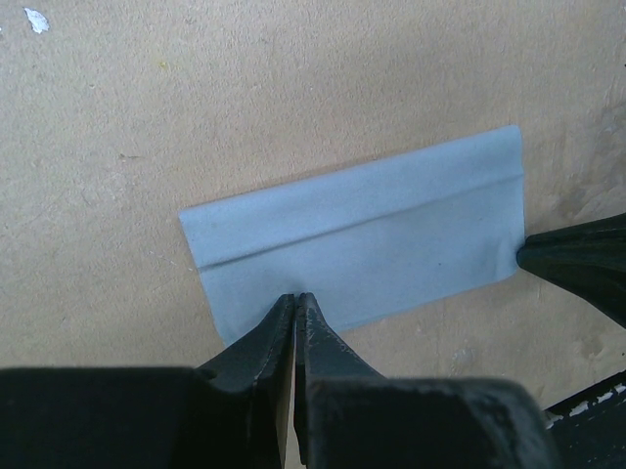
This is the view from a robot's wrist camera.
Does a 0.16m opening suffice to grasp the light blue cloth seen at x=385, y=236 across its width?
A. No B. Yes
B. Yes

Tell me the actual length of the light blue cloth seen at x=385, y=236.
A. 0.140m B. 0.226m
A. 0.140m

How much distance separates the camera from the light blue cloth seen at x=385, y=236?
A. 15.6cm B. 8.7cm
A. 15.6cm

